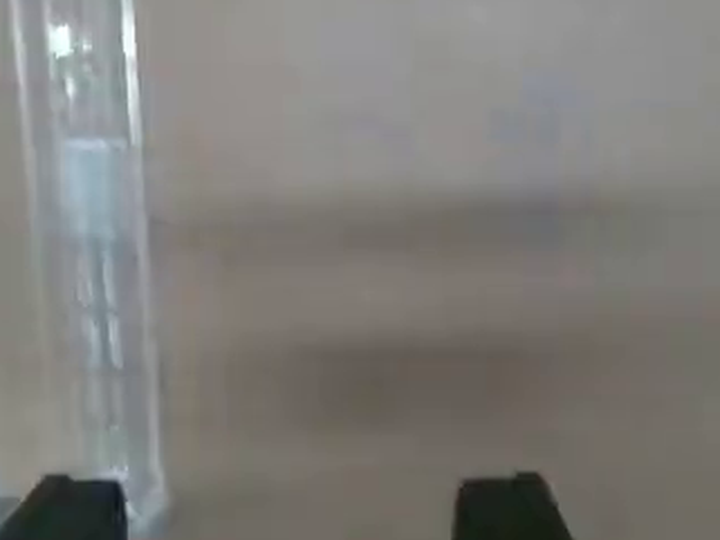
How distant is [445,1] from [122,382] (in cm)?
24.8

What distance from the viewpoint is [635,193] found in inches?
16.09

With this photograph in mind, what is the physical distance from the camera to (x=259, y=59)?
412 millimetres

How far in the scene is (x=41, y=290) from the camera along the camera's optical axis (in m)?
0.44

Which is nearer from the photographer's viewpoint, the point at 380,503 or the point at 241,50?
the point at 241,50

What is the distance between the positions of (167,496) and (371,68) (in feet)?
0.79

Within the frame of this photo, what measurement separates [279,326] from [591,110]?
18.2cm

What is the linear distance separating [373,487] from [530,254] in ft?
0.46

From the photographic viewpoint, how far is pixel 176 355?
0.44 m

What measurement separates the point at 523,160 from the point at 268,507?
21.7 centimetres

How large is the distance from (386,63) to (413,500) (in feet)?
0.71

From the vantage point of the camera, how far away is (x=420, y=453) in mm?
438

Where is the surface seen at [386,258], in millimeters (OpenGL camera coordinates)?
(13, 6, -423)

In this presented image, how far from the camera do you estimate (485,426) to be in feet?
1.42

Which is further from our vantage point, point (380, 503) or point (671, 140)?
point (380, 503)

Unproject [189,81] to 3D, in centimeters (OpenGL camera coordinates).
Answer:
(-8.3, 9.2, -41.6)

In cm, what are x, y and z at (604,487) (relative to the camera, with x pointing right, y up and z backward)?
(12.0, -10.7, -43.3)

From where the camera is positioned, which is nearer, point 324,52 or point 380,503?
point 324,52

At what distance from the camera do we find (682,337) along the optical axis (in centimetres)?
41.8

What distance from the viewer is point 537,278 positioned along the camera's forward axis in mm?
419

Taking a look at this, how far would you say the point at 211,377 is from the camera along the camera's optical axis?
0.44m
